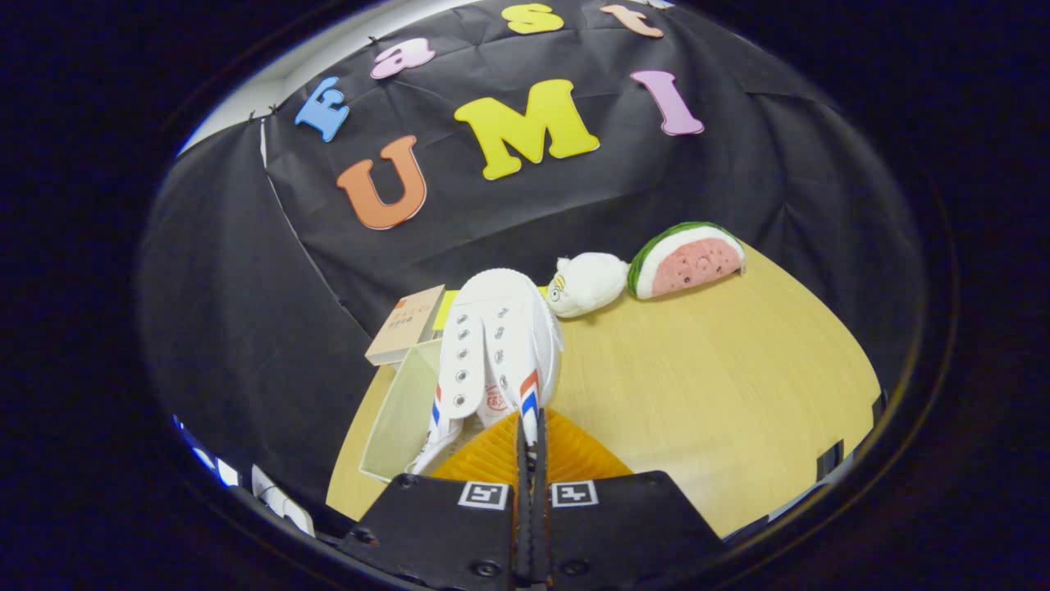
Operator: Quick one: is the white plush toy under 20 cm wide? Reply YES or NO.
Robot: YES
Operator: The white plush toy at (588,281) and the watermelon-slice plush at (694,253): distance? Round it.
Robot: 25 cm
